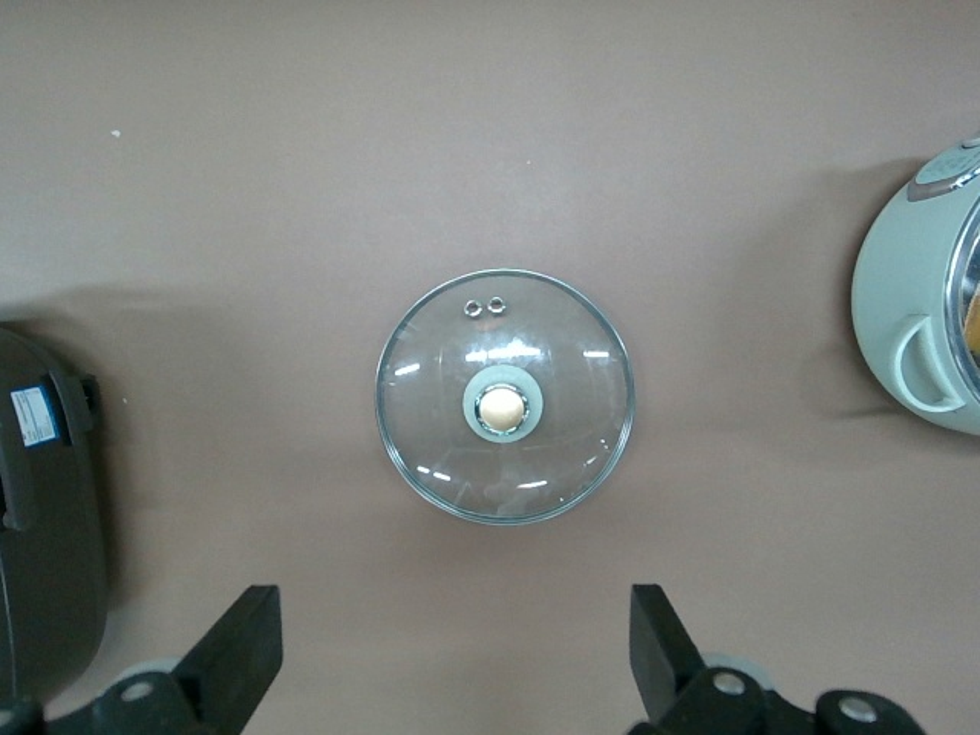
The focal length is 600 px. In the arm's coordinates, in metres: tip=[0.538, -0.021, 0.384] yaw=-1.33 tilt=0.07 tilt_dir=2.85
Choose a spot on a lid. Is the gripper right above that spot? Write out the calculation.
Lid: pixel (506, 375)
Where the gripper would land: (496, 391)
Error right in the picture ~ 0.007 m
Error up in the picture ~ 0.009 m
Picture right, in the arm's axes = (cos(yaw), sin(yaw)) = (cos(-1.33), sin(-1.33)) = (0.238, -0.971)
Picture up, in the arm's axes = (-sin(yaw), cos(yaw)) = (0.971, 0.238)
Move = error right * picture right + error up * picture up = 0.007 * (0.238, -0.971) + 0.009 * (0.971, 0.238) = (0.010, -0.005) m
New position = tip + move = (0.538, -0.021) + (0.010, -0.005) = (0.548, -0.026) m
Length of the move = sqrt(0.010**2 + (-0.005)**2) = 0.011 m
Lined up (within 0.02 m)? 0.011 < 0.02, so yes
